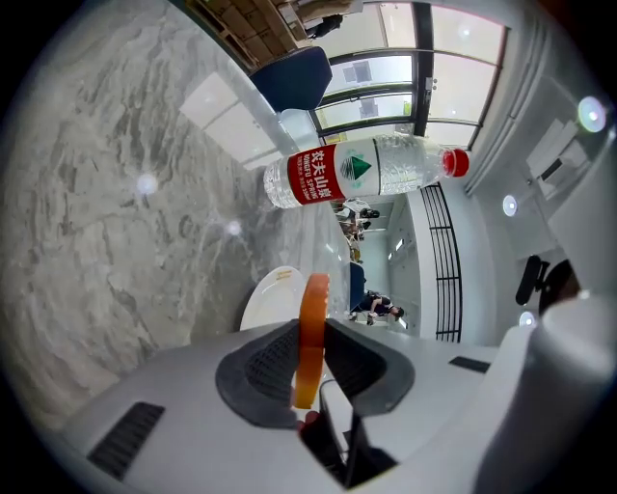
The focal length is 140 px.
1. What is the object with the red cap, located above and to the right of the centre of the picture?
A plastic water bottle
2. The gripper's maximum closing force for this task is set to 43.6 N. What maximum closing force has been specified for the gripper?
43.6 N
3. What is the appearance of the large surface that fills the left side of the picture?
Grey, marble-patterned surface
4. Who's closer to the camera, the point at (237, 271) or the point at (342, 216)?
The point at (237, 271).
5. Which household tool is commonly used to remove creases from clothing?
An iron
6. Camera-to-point at (373, 178) range? No need to be exact.
5 in.
7. From this vantage point, how far off is the plate at (268, 294)? No need to be exact.
6 in.
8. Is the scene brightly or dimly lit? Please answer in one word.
Brightly
